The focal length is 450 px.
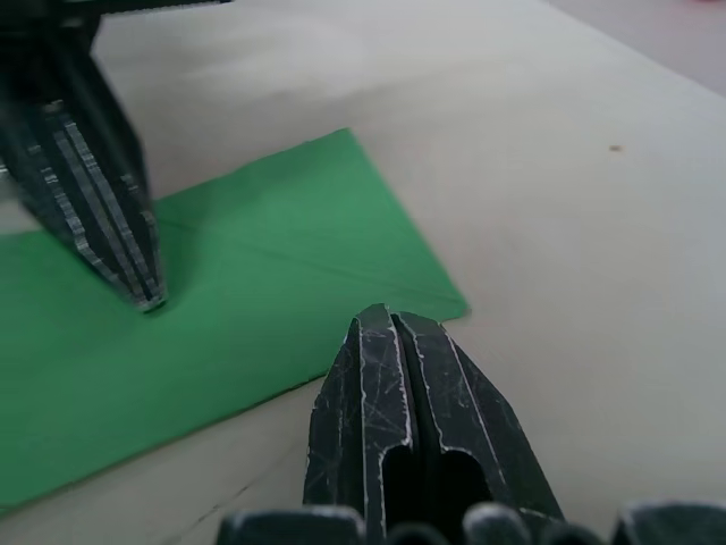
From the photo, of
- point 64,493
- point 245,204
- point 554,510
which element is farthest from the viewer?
point 245,204

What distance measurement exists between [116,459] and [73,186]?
0.207 feet

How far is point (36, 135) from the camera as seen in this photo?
10.3 cm

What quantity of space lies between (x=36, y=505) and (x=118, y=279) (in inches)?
1.92

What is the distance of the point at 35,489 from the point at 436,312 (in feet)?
0.313

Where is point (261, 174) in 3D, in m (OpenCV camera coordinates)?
(-0.034, -0.031, 0.147)

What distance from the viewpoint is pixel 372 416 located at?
0.204ft

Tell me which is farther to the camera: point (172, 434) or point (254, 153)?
point (254, 153)

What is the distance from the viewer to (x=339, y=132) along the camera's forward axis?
0.165 meters

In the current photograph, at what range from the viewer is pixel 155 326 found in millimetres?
114

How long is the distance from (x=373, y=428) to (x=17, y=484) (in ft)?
0.261

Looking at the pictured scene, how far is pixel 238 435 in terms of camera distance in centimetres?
9.5

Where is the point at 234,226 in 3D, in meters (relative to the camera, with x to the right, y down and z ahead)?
(-0.038, -0.013, 0.132)

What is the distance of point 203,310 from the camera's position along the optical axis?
116 millimetres

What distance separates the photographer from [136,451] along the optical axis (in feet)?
0.304

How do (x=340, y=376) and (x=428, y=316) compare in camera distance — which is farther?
(x=428, y=316)

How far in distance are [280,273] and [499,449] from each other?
7.8cm

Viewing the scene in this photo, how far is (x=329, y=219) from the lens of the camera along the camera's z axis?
13.5 centimetres

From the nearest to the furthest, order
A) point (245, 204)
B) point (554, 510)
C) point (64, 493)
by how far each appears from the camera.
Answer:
1. point (554, 510)
2. point (64, 493)
3. point (245, 204)

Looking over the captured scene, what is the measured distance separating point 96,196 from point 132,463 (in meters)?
0.062

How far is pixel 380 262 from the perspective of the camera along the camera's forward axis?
0.413 ft

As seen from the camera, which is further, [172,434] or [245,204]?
[245,204]

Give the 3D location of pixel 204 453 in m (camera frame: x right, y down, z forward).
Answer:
(-0.033, 0.039, 0.093)
